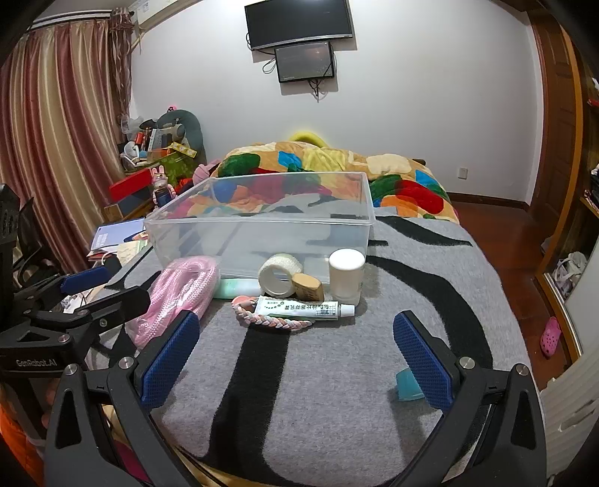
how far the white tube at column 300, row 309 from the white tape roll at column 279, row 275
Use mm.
Around 37 millimetres.
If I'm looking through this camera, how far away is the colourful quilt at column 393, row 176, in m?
Around 0.702 metres.
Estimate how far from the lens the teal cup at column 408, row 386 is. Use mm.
Around 111 millimetres.
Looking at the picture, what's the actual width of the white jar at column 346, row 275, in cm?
Around 2.7 centimetres.
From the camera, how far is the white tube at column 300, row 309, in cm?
Around 18.4 centimetres.
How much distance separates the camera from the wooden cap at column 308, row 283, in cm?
Around 17.9 centimetres.
